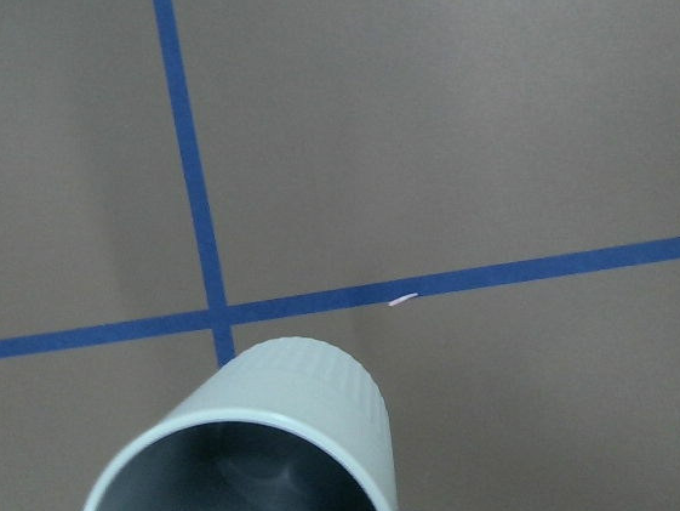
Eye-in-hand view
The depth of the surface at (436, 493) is 0.266 metres.
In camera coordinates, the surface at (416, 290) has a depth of 0.262 metres.
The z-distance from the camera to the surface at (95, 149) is 0.280 metres.
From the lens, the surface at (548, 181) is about 0.251 metres away.
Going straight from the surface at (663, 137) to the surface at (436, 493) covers 0.191 metres.
